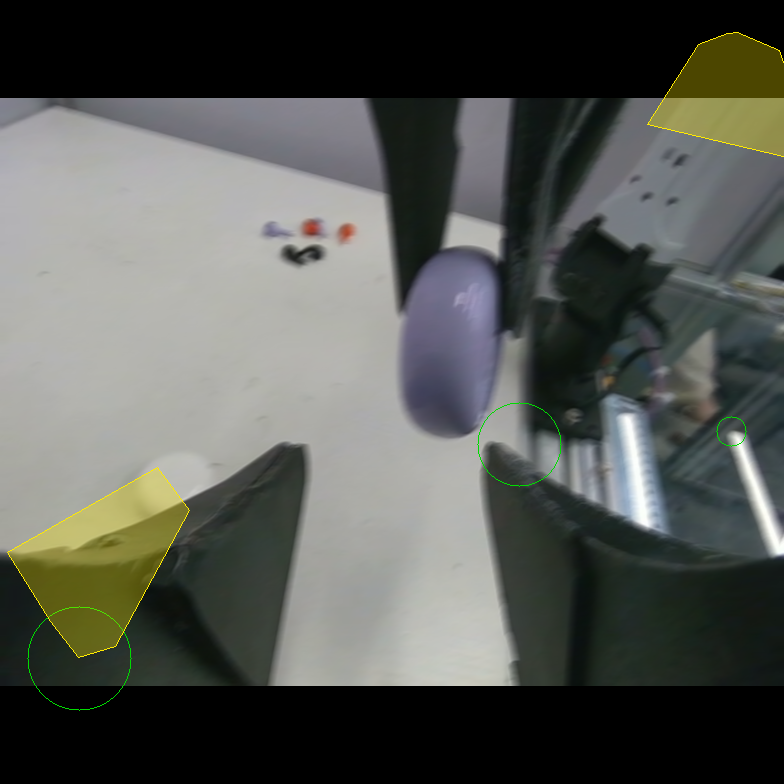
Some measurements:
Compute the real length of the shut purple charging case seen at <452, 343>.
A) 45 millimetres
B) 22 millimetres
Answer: A
